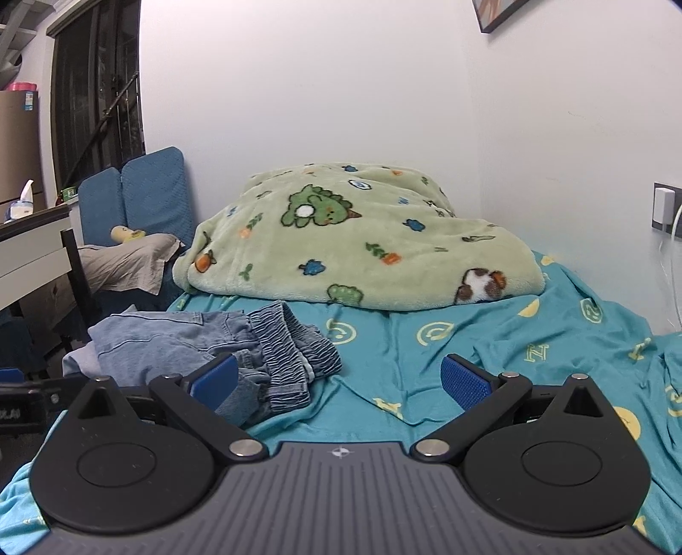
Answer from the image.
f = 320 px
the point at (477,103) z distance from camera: 103.6 centimetres.
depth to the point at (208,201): 127.2 centimetres.
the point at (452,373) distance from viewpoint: 12.6 centimetres.
